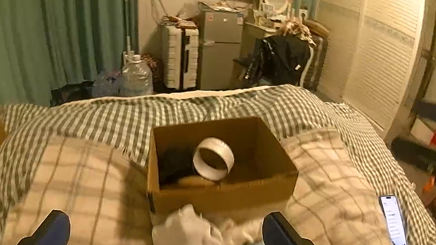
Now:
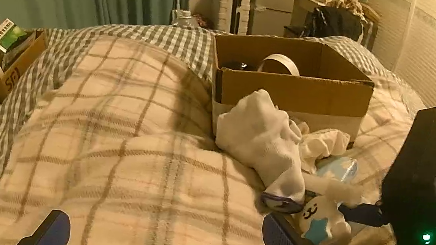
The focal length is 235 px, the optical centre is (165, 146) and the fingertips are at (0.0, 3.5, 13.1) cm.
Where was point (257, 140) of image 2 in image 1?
out of view
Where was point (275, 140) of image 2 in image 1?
out of view
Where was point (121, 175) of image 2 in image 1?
out of view
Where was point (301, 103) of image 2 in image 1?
[226, 205]
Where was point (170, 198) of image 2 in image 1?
out of view
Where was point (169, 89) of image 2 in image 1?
[113, 193]
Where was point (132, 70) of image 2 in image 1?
[81, 178]
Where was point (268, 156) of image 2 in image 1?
out of view
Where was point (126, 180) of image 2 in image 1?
out of view
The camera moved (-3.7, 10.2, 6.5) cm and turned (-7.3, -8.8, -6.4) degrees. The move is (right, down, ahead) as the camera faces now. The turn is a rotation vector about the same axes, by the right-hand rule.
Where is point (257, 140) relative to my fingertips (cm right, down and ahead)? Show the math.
Same point in image 1: out of view, so can't triangulate
Depth ~ 21.0 cm
Right of the camera ~ 8.7 cm
Down from the camera ~ -0.6 cm
From the fingertips = (right, down, depth) - fingertips = (8.7, -0.6, 21.0) - (0.0, 3.5, 13.1) = (8.7, -4.1, 7.9) cm
Would closing now pinch that exact spot? no
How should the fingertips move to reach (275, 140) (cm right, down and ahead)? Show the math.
Same point in image 1: out of view, so can't triangulate
Depth ~ 20.4 cm
Right of the camera ~ 10.4 cm
Down from the camera ~ -0.6 cm
From the fingertips = (right, down, depth) - fingertips = (10.4, -0.6, 20.4) - (0.0, 3.5, 13.1) = (10.4, -4.1, 7.3) cm
Would closing now pinch that exact spot? no
